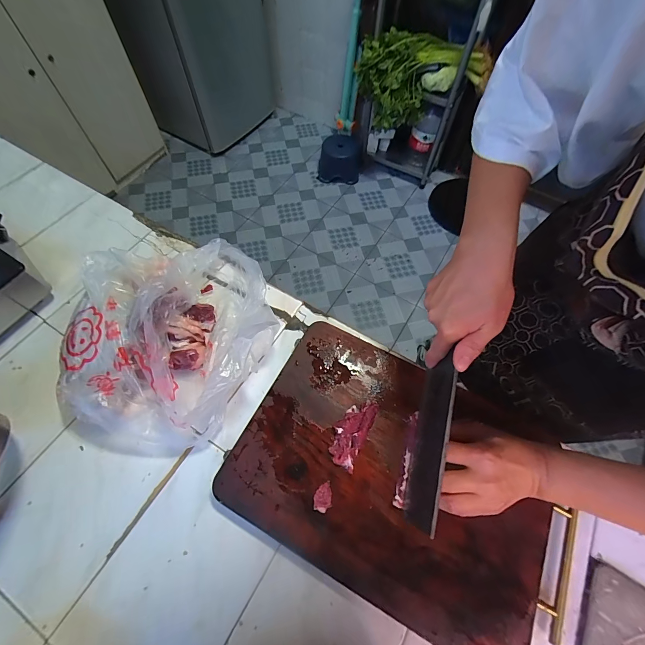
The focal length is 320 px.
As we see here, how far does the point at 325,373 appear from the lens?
417 millimetres

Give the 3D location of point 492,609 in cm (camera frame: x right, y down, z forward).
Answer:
(16.8, 28.4, 31.5)

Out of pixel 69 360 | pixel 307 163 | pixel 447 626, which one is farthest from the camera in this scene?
pixel 307 163

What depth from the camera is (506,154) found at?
12.30 inches

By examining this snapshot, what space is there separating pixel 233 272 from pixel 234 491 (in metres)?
0.312

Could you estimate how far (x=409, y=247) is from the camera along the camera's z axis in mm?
1458

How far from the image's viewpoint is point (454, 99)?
129.6 cm

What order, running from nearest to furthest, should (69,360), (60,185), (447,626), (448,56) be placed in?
(447,626) < (69,360) < (60,185) < (448,56)

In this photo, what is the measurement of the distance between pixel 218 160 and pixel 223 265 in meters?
1.394

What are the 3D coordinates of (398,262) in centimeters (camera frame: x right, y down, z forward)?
(33.9, -26.8, 141.6)

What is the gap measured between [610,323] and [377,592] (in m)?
0.372

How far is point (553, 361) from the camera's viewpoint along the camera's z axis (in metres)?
0.492

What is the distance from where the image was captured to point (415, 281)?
1369 millimetres

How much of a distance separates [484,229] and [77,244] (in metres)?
0.607

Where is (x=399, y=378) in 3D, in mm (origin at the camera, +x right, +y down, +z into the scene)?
(100, 73, 411)

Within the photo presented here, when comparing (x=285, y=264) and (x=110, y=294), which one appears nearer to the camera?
(x=110, y=294)

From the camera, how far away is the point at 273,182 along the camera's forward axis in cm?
160.2

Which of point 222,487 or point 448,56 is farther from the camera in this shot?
point 448,56

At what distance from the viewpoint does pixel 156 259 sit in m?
0.481

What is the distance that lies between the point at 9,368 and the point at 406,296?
1.204 meters

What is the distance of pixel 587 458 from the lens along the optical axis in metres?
0.313

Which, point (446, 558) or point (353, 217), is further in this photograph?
point (353, 217)

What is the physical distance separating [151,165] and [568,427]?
190.2cm
